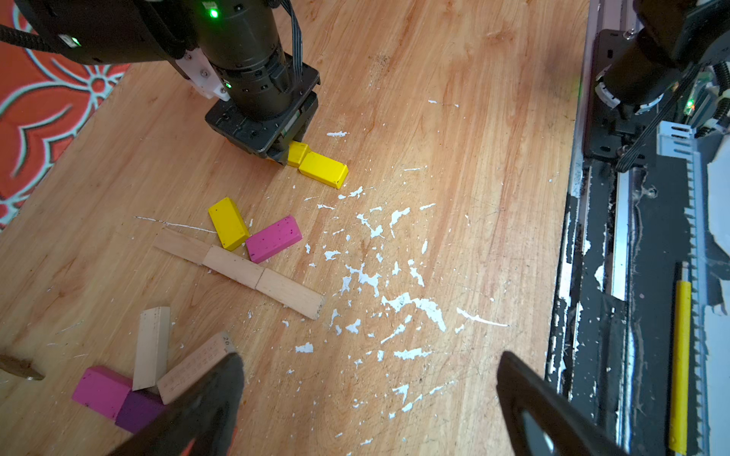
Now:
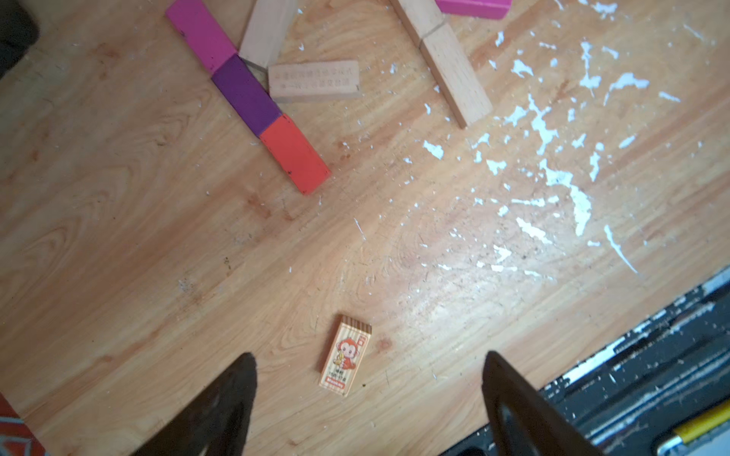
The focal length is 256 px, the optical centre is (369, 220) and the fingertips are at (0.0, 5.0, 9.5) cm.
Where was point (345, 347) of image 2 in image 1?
out of view
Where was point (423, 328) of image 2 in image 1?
out of view
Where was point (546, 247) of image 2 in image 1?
[430, 359]
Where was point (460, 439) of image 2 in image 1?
out of view
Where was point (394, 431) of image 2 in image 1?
out of view
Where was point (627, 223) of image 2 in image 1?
[468, 295]
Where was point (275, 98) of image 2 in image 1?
[167, 402]
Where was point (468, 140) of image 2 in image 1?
[325, 323]
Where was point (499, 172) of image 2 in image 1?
[359, 328]
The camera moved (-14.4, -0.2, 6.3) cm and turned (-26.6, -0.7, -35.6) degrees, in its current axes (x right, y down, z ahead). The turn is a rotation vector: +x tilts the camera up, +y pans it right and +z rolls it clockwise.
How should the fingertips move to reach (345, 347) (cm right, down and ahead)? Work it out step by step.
In image 1: out of view, so can't triangulate
Depth ≈ 22.6 cm
Right of the camera ≈ -2.1 cm
Down from the camera ≈ 10.5 cm
From the fingertips = (right, down, depth) - fingertips = (-2.1, 10.5, 22.6) - (0.0, 5.0, 9.5) = (-2.1, 5.5, 13.1) cm
Between the fingers? no
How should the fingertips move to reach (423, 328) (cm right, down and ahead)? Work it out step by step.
In image 1: out of view, so can't triangulate
Depth ≈ 23.7 cm
Right of the camera ≈ 5.0 cm
Down from the camera ≈ 9.4 cm
From the fingertips = (right, down, depth) - fingertips = (5.0, 9.4, 23.7) - (0.0, 5.0, 9.5) = (5.0, 4.4, 14.2) cm
Between the fingers? no
